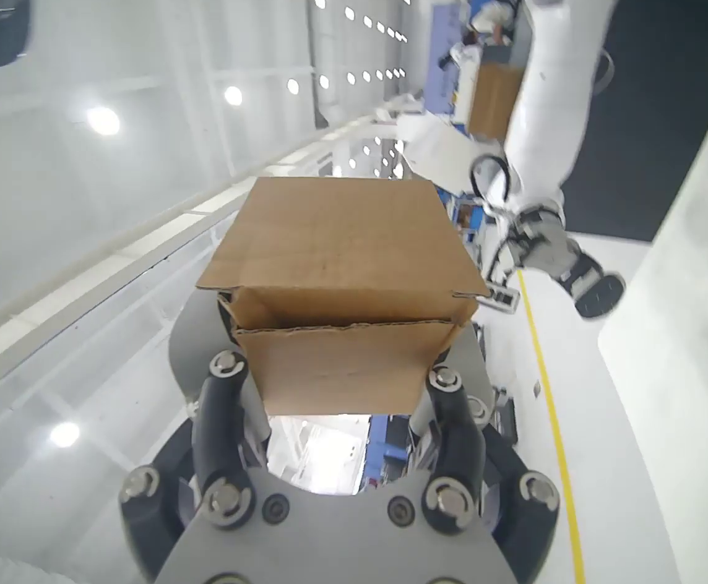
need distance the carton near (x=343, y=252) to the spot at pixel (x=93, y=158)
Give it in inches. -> Close to 229.5 in.
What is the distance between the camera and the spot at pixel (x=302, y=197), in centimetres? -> The camera is 12.1 cm from the spot at pixel (x=302, y=197).
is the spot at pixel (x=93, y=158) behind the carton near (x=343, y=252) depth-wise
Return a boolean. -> true
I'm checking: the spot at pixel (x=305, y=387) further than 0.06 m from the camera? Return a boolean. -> true
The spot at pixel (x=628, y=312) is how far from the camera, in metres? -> That's 0.596 m.
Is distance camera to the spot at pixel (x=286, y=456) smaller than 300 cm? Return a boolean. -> false
